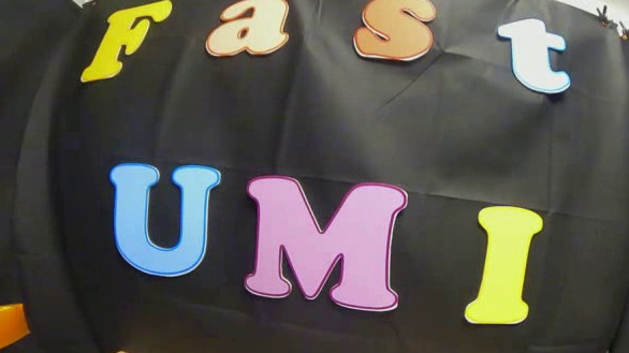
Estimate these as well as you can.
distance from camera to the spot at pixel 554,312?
Roughly 61.4cm.
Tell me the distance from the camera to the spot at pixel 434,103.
Roughly 78.0cm.
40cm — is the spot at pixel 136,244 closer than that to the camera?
nope
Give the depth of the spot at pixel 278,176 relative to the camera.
It's roughly 77.5cm from the lens.
